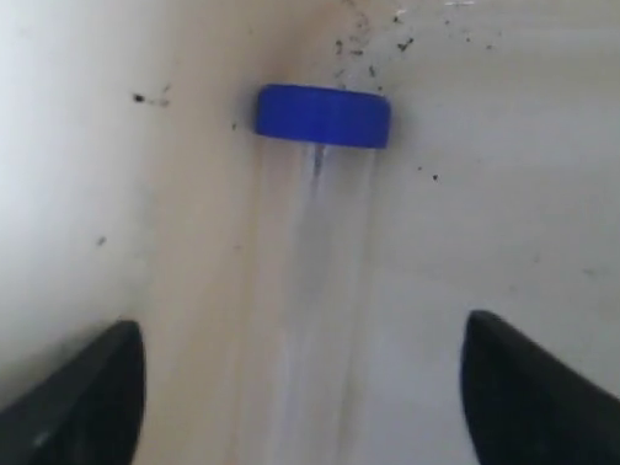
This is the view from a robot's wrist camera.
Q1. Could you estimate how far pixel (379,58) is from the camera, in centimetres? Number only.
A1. 15.9

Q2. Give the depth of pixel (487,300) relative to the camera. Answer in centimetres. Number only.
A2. 15.4

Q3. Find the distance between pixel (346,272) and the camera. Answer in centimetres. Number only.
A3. 16.9

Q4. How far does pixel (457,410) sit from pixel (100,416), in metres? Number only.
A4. 0.088

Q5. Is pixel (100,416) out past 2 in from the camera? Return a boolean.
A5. true

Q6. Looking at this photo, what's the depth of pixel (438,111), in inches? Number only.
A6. 6.2

